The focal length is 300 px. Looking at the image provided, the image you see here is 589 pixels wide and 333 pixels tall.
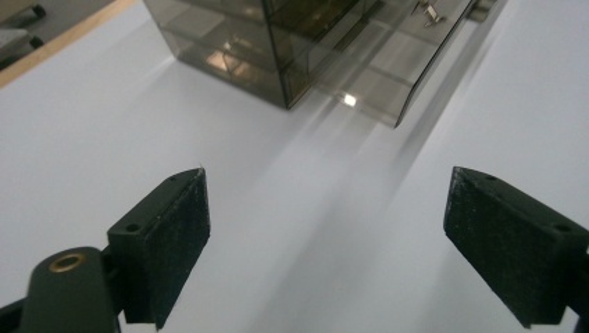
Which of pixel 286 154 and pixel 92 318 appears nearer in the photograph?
pixel 92 318

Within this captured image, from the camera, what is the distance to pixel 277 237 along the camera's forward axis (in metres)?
0.174

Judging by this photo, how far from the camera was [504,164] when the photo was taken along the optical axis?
0.597 ft

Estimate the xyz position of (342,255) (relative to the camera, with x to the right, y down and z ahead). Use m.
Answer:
(0.026, 0.049, 0.164)

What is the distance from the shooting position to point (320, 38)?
0.217m

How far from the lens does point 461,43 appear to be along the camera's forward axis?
0.802 ft

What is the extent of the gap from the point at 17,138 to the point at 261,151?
211 millimetres

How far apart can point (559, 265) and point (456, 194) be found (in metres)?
0.033

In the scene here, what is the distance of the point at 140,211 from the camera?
0.236 feet

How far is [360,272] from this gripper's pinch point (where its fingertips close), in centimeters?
7.1

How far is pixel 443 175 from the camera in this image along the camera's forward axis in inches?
7.20

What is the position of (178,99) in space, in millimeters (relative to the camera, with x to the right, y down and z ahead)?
(-97, -56, 249)

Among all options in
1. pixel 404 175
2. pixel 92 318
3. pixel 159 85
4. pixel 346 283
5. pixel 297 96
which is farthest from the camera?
pixel 159 85

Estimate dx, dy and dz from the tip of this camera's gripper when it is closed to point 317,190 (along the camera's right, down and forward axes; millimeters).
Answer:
(4, 8, 74)

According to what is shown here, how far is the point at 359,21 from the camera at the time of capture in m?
0.255

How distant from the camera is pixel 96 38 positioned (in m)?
0.316

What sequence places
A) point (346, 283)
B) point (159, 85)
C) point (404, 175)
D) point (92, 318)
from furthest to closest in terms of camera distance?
point (159, 85), point (404, 175), point (346, 283), point (92, 318)

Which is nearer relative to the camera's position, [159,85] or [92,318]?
[92,318]

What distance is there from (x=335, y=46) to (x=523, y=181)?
6.29 inches

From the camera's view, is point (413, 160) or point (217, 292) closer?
point (217, 292)

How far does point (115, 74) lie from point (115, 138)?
3.24 inches

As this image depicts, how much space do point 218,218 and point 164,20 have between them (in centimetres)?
16.6

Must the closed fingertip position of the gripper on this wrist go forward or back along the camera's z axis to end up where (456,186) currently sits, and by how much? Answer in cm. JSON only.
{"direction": "back", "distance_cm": 2.2}

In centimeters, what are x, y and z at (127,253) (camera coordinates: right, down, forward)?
(-3.6, 1.8, 6.4)

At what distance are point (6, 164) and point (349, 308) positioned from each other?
0.902 feet

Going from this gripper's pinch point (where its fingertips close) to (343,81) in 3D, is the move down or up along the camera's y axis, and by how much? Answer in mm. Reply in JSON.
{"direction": "up", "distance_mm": 57}

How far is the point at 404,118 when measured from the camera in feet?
0.689
